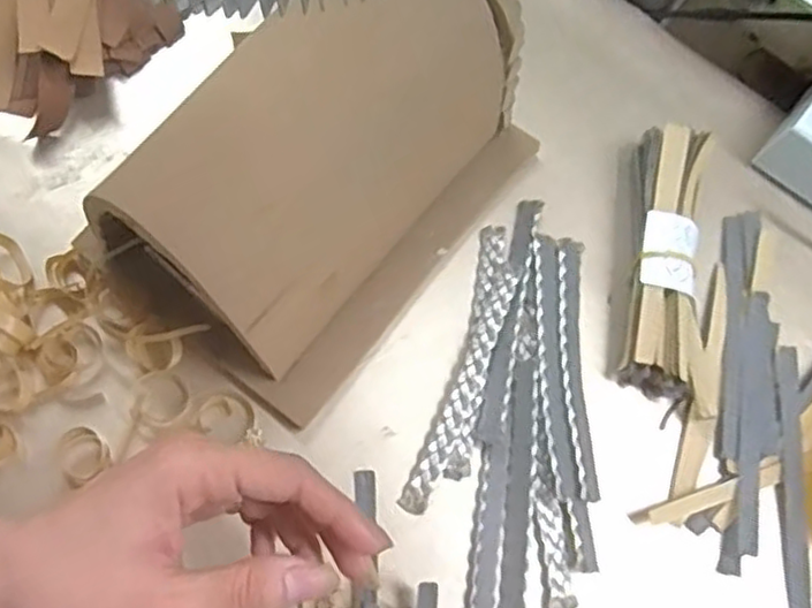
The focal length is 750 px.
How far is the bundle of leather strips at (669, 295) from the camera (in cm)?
38.9
